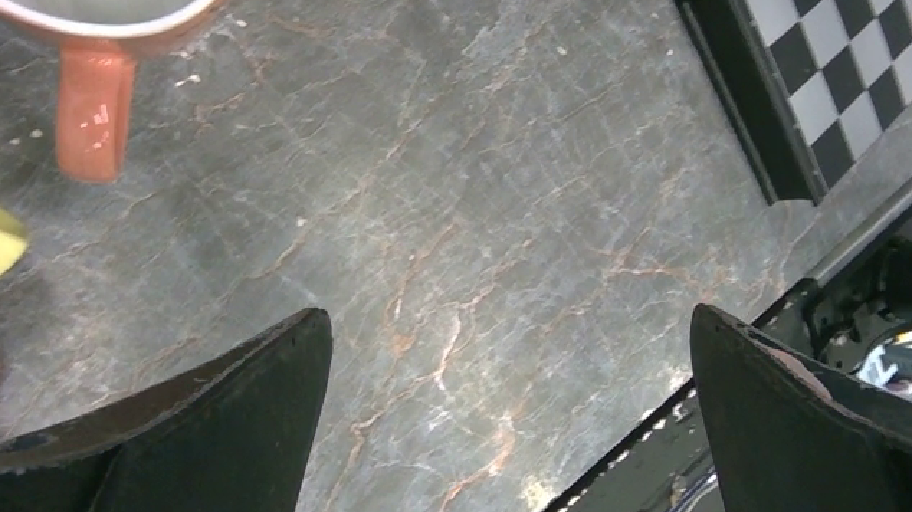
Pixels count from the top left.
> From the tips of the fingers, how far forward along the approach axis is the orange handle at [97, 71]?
I'd say 72 millimetres.
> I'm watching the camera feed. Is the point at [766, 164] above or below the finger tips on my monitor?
The point at [766, 164] appears above the finger tips in the photo.
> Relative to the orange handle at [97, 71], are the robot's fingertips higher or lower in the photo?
The robot's fingertips are lower in the photo.
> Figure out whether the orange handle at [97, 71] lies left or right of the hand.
left
